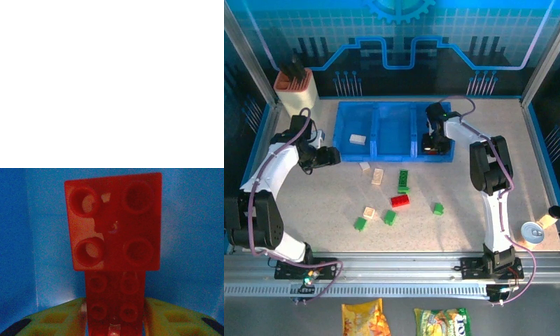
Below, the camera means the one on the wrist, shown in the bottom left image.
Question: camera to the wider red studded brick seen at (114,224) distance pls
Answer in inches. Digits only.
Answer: 1.8

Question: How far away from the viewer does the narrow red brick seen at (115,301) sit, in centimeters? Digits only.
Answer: 7.2

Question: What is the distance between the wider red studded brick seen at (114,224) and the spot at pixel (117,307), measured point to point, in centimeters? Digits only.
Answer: 4.7

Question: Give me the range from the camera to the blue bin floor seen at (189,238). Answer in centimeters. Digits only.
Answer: 8.0

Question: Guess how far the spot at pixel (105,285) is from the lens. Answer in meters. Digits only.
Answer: 0.068

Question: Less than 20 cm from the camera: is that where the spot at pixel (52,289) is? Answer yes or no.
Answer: yes

